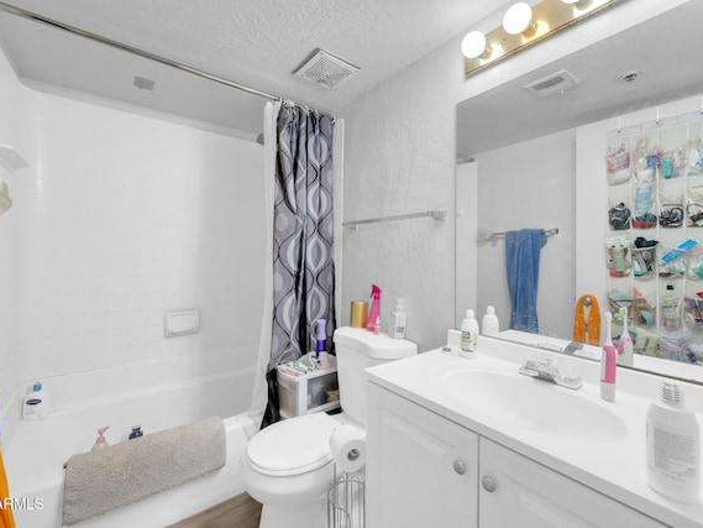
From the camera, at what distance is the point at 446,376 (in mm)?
1081

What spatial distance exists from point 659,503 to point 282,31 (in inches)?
72.2

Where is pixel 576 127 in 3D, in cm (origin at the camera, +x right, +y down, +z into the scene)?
(76, -46, 109)

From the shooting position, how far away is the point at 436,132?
1507 mm

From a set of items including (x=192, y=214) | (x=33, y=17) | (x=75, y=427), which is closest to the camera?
(x=33, y=17)

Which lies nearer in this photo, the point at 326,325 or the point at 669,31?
the point at 669,31

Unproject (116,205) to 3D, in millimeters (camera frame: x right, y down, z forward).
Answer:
(-1493, -369, 2034)

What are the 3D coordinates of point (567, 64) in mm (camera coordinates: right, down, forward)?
(737, -678, 1099)

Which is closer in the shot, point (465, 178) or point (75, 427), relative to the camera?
point (465, 178)

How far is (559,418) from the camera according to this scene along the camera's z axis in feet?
3.04

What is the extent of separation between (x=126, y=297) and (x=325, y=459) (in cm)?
168

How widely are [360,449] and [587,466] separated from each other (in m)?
0.75

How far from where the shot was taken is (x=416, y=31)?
140 cm

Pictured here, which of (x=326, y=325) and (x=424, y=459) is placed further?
(x=326, y=325)

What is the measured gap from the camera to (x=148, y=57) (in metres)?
1.48

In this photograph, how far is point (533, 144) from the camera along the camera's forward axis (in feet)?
3.90

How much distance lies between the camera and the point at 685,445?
1.73 ft

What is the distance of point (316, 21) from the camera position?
4.40 feet

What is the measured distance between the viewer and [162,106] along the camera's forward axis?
2.10 m

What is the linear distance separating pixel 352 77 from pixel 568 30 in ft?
3.28

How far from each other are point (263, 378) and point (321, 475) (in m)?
0.73

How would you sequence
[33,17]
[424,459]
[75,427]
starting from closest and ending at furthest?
1. [424,459]
2. [33,17]
3. [75,427]

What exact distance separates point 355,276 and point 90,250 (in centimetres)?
163
